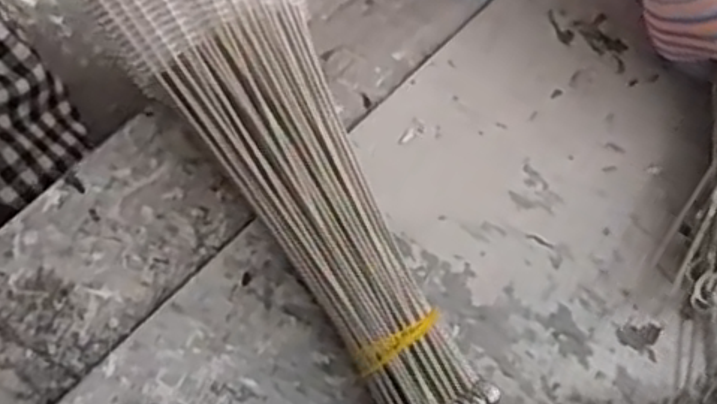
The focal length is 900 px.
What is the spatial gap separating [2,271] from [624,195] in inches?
10.92

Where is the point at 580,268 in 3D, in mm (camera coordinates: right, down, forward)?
(98, 30, 398)

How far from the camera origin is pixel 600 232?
401 millimetres

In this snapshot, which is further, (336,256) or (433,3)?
(433,3)

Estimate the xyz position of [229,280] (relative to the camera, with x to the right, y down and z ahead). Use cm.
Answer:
(-5.5, 3.3, 39.6)

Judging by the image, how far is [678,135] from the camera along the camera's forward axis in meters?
0.409

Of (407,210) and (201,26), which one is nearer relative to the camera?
(201,26)

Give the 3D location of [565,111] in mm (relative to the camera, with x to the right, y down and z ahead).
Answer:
(96, -42, 411)

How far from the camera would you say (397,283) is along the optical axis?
13.97 inches

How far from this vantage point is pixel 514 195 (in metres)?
0.404

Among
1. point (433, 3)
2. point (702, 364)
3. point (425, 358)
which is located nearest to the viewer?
point (425, 358)

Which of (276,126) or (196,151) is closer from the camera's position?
(276,126)

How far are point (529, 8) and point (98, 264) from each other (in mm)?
229

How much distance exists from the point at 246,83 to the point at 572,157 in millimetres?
153

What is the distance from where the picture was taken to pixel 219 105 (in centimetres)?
35.7

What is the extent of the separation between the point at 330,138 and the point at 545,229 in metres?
0.110

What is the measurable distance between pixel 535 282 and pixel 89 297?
0.641ft

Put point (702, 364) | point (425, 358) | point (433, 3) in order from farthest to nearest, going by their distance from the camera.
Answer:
point (433, 3) > point (702, 364) > point (425, 358)

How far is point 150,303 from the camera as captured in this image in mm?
405

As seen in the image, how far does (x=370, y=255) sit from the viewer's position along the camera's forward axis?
35.5cm

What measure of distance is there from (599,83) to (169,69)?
19.5 cm

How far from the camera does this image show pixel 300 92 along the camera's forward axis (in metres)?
0.359

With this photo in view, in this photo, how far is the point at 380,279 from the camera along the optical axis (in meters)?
0.354
